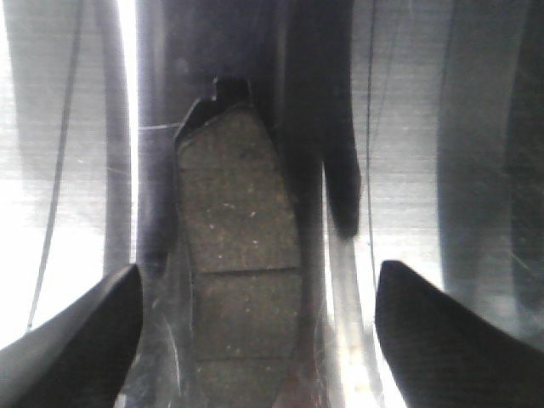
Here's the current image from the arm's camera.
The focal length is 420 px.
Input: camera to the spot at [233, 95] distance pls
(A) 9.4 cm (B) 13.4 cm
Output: B
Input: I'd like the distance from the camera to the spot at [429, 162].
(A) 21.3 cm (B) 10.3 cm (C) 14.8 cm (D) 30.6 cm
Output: C
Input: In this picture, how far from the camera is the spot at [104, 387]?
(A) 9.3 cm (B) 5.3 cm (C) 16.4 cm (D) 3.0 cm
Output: A
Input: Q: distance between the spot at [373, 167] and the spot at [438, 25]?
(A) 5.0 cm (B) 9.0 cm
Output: A
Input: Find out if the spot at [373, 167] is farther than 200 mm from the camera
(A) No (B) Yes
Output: A
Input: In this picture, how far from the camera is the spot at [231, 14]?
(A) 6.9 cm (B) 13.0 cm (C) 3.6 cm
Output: B
